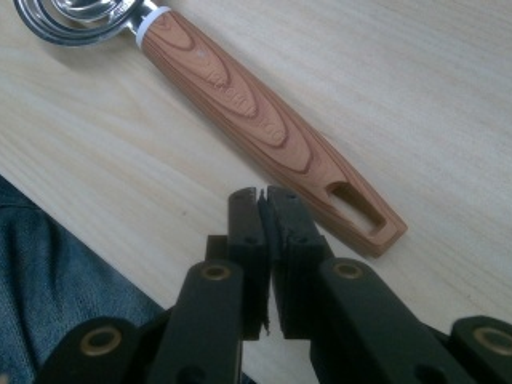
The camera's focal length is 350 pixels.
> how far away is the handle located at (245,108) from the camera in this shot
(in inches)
5.3 in
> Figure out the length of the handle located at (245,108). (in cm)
12.9 cm
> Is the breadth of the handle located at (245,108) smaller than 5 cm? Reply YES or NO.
YES
